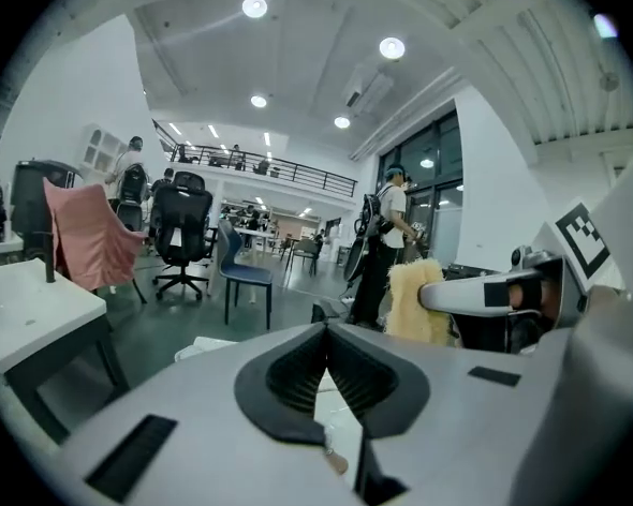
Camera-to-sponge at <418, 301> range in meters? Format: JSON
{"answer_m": 0.13}

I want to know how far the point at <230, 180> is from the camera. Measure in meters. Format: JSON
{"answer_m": 4.63}

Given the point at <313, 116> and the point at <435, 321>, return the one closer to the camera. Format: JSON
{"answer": "point at <435, 321>"}

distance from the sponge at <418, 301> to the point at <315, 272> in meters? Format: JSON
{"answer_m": 3.42}

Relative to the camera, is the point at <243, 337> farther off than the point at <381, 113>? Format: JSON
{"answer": false}

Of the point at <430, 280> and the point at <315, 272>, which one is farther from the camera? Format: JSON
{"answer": "point at <315, 272>"}

